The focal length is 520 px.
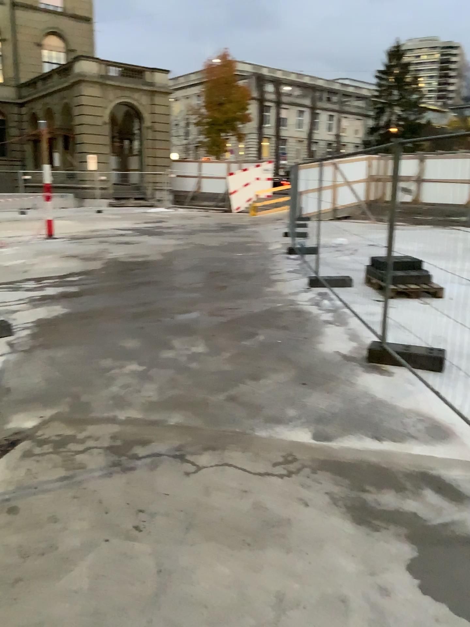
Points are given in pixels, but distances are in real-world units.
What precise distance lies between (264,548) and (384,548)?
1.79 ft

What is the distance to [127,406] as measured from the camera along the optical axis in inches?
155

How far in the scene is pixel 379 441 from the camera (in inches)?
135

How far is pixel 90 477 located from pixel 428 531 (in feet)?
5.85

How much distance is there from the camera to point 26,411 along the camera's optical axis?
386 centimetres

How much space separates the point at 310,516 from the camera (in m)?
2.58

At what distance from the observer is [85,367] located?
15.5ft

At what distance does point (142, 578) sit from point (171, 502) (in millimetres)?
558

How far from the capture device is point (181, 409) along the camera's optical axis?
3.89 meters

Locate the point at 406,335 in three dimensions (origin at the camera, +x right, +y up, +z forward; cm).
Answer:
(162, -27, 487)

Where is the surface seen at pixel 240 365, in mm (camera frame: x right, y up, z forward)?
(55, -540, 4816)

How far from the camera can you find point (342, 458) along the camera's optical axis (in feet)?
10.5

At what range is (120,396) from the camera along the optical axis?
13.5 feet

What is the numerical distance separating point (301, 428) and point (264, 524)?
3.77 feet

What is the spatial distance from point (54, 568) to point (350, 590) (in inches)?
48.2

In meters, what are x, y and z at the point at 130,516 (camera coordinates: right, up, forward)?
(-0.51, -1.02, 2.53)

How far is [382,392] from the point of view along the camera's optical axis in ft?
13.9
